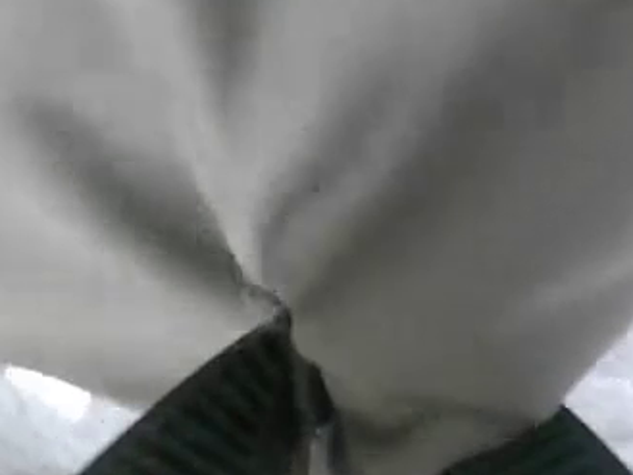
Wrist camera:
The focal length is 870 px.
(1) Which one's nearer, the spot at pixel (516, 64) or the spot at pixel (106, 241)?
Solution: spot at pixel (516, 64)
(2) Find the depth of the spot at pixel (349, 320). (Unit: m) Roughly is fine. Digits only.
Solution: 0.13
(3) Is the camera more than 0.055 m away from the spot at pixel (278, 33)?
Solution: Yep.
(4) the depth at the spot at pixel (466, 47)? (Unit: m) Roughly is fine. Digits only.
Solution: 0.10
(5) Is the gap between the camera and the spot at pixel (601, 208) smaller than 0.085 m?
Solution: Nope.
(6) If I'm looking through this camera, how far away is the spot at pixel (335, 341)? (Unit: m) Roughly is fine. Digits only.
Solution: 0.12
(7) How far is it from the spot at pixel (106, 241) over to the spot at pixel (278, 33)? (Unit: m) Roughly is fine. Digits only.
Solution: 0.05
